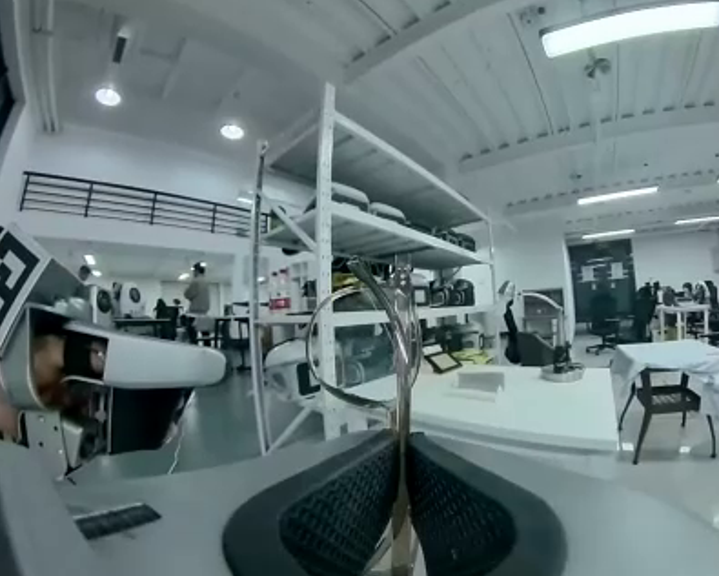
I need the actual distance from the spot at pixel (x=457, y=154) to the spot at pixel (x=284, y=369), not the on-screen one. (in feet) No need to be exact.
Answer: Approximately 10 ft.
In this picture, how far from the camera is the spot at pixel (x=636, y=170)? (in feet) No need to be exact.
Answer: Approximately 9 ft.
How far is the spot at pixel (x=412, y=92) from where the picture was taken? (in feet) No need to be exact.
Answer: Approximately 7 ft.
